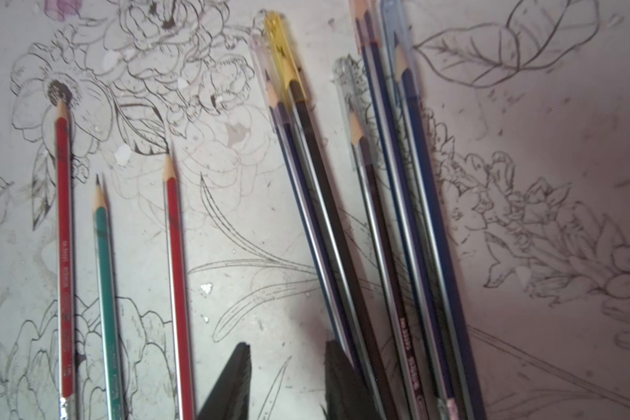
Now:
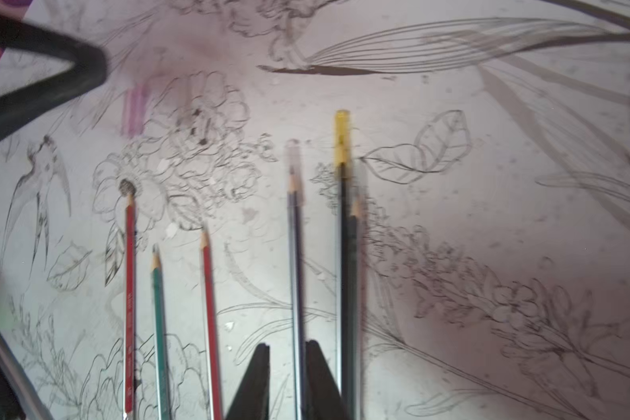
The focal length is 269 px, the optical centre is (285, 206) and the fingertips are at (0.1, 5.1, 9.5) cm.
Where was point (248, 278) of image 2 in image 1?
[233, 224]
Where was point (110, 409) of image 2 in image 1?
[46, 390]
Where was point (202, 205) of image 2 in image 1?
[168, 119]
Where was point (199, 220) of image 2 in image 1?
[163, 140]
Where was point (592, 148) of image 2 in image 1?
out of view
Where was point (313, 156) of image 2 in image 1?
[337, 45]
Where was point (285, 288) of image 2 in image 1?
[288, 239]
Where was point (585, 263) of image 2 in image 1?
out of view
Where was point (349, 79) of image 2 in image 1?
out of view
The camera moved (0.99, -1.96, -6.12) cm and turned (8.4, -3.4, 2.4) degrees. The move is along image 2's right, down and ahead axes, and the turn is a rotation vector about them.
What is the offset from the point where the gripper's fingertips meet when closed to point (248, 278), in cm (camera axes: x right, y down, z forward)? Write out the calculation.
Same point in image 1: (233, 224)
Lens distortion: small, but non-square pixels can throw off triangulation
Estimated depth ≈ 19.5 cm
Right of the camera ≈ -2.7 cm
Down from the camera ≈ 4.9 cm
From the fingertips = (right, down, depth) - fingertips = (-2.7, 4.9, 19.5) - (0.1, 5.1, 9.5) = (-2.8, -0.2, 10.0) cm
Between the fingers? no
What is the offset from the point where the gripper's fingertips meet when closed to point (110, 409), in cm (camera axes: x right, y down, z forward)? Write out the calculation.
Same point in image 1: (46, 390)
Lens distortion: small
Corrected for the turn = (46, 390) rotated by (-8.4, 3.4, -2.4) degrees = (56, 453)
Shift in x = 56 - 110 = -54 px
Pixels from centre = 56 - 285 = -229 px
Depth = (focal length * move right - pixels from centre * move ahead) / shift = (269 * 0.99 - (-229) * (-6.12)) / (-54) = (266.31 - 1401.48) / (-54) = -1135.17 / (-54) = 21.0 cm
Right of the camera ≈ -13.7 cm
Down from the camera ≈ 14.9 cm
From the fingertips = (right, down, depth) - fingertips = (-13.7, 14.9, 21.0) - (0.1, 5.1, 9.5) = (-13.8, 9.8, 11.5) cm
Between the fingers? no
